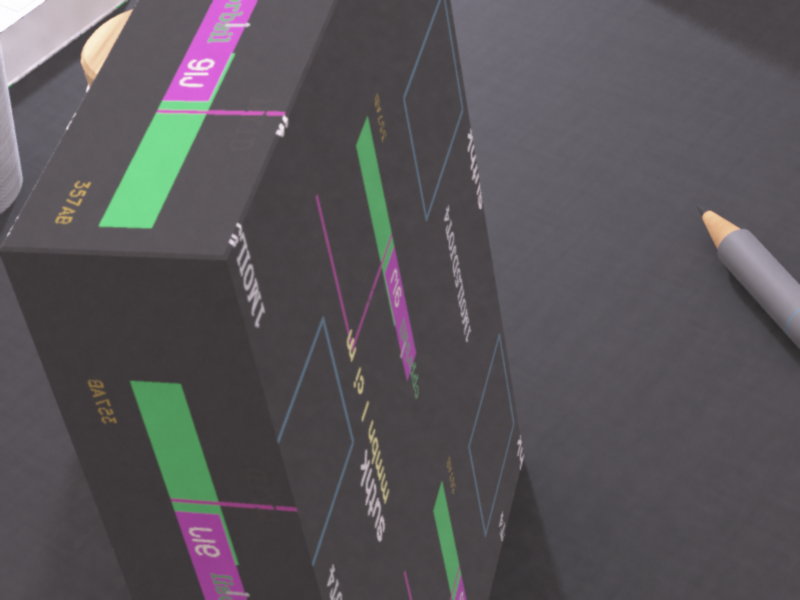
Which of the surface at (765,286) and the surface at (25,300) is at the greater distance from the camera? The surface at (765,286) is more distant.
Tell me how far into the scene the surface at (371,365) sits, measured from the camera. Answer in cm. Roughly 54.6 cm.
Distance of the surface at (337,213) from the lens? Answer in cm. Approximately 50.9 cm.
